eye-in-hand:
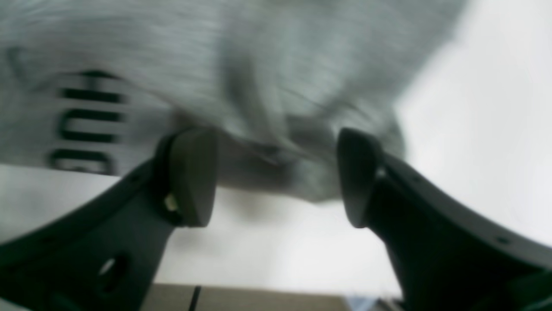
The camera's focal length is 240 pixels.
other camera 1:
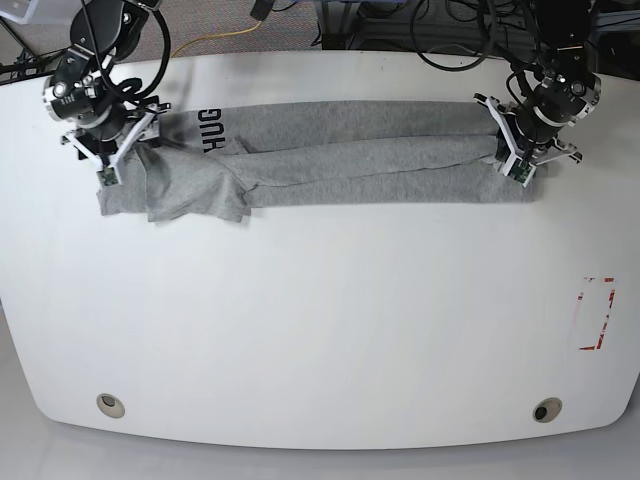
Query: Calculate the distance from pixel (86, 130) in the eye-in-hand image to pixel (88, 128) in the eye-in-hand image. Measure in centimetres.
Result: 0.2cm
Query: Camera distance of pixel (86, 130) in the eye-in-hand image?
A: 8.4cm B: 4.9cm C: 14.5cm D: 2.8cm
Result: C
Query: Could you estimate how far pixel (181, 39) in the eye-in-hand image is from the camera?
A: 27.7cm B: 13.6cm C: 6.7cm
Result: B
